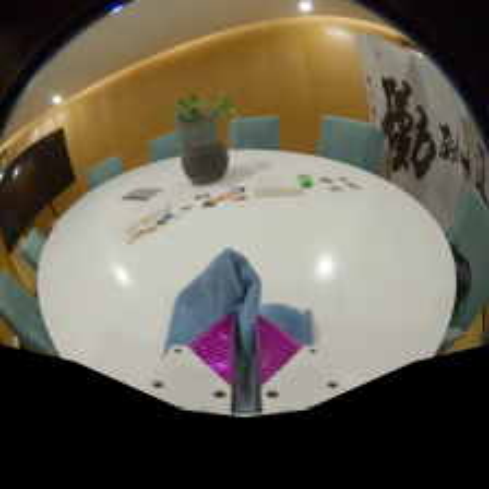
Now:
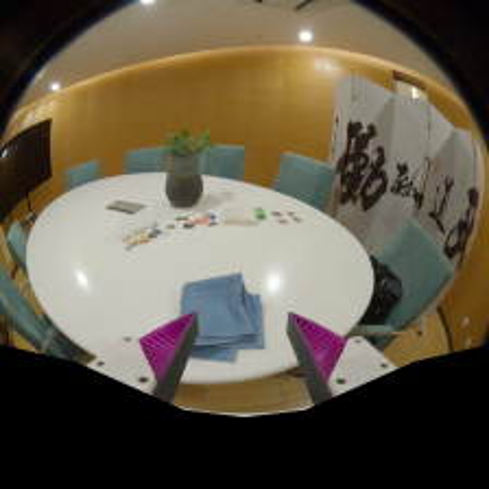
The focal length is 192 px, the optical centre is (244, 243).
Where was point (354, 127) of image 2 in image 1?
[389, 83]
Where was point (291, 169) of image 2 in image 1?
[333, 132]
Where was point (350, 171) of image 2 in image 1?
[397, 132]
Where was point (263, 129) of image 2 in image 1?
[294, 101]
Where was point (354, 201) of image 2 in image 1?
[407, 168]
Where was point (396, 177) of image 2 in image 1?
[442, 140]
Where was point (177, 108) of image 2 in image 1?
[198, 92]
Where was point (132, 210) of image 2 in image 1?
[146, 196]
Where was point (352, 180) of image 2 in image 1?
[401, 142]
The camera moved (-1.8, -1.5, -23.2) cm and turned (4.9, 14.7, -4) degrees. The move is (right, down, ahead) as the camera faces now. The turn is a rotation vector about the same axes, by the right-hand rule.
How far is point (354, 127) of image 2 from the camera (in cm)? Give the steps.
Same point in image 1: (389, 83)
Lens distortion: too large to triangulate
Depth by eye ≈ 108.0 cm
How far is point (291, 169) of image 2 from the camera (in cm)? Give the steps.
Same point in image 1: (333, 132)
Lens distortion: too large to triangulate
Depth by eye ≈ 148.4 cm
